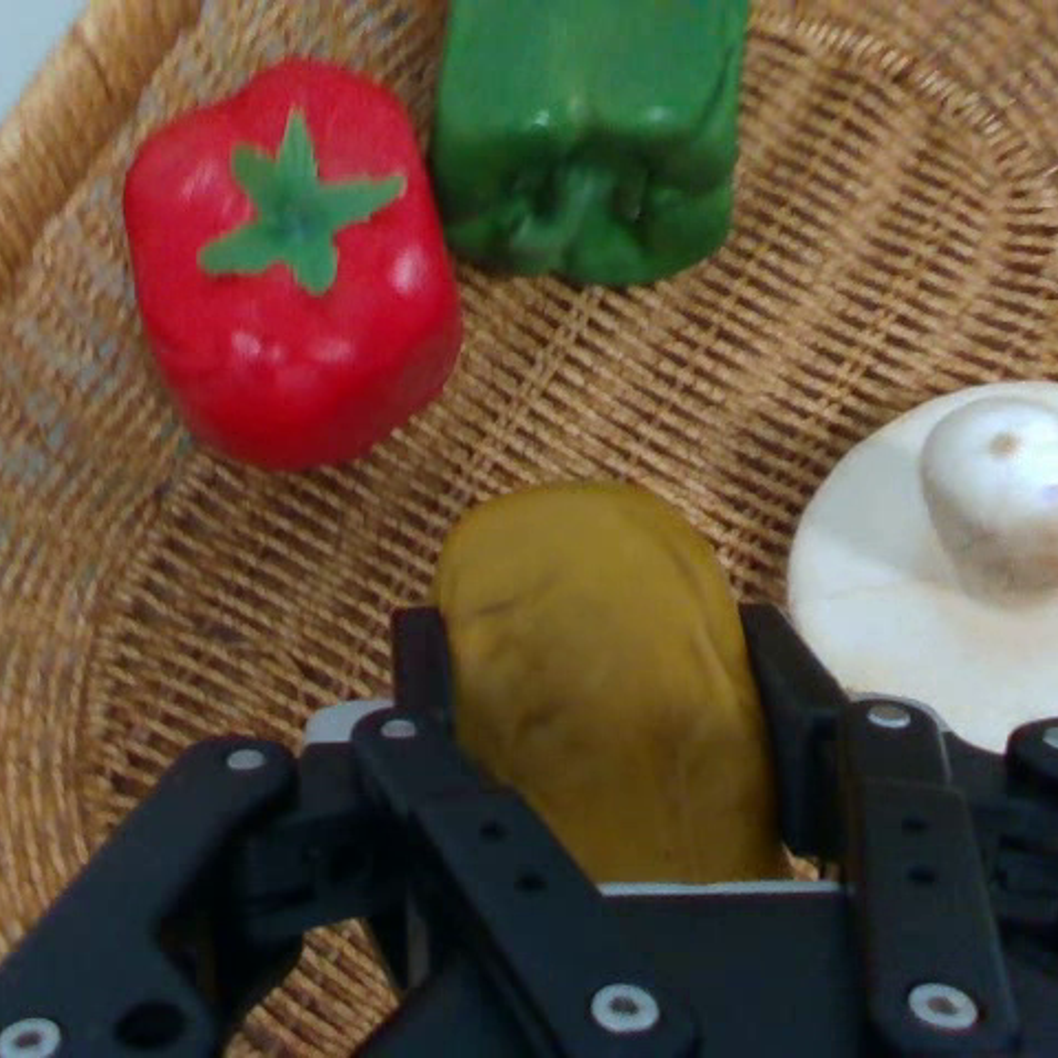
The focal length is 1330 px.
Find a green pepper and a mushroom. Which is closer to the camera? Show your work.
Green pepper: at (594, 122), depth ≈ 25.9 cm
Mushroom: at (968, 530), depth ≈ 21.3 cm
Depths: 21.3 < 25.9
Closer: mushroom
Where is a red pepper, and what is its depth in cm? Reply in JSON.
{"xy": [296, 263], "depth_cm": 25.9}
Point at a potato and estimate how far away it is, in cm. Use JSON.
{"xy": [607, 675], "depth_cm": 17.2}
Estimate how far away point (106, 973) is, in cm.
10.5
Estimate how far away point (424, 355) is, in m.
0.27
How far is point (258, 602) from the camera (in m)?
0.31
